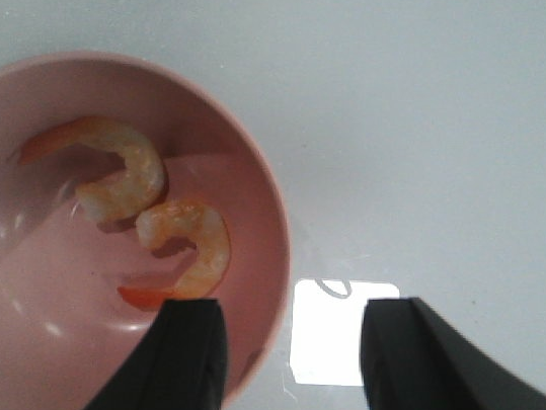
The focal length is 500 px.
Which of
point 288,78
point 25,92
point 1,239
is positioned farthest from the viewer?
point 288,78

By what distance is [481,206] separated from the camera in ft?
0.754

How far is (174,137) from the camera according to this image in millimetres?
203

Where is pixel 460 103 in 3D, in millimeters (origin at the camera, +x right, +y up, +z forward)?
(85, 46, 227)

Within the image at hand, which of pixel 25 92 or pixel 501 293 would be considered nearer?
pixel 25 92

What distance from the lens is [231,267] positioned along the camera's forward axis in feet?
0.684

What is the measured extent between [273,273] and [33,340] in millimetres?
103

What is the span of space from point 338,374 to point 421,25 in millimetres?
164

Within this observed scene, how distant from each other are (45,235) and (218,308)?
13.3 centimetres

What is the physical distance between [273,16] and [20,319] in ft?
0.542

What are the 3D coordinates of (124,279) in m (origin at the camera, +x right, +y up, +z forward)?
(-0.064, -0.032, 0.218)

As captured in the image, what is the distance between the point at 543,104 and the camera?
228 millimetres

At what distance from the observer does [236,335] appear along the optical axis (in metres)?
0.188

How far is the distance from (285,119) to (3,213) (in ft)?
0.401

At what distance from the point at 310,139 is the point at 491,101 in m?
0.085

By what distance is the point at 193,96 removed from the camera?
167 millimetres

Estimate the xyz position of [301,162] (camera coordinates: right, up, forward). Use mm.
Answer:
(13, 19, 226)

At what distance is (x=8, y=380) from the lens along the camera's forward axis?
0.186 metres

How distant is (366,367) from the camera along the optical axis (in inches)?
4.18

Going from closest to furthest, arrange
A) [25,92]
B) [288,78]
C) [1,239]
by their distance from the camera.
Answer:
[25,92] < [1,239] < [288,78]

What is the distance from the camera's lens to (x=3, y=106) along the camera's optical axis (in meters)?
0.172

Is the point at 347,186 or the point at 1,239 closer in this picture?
the point at 1,239
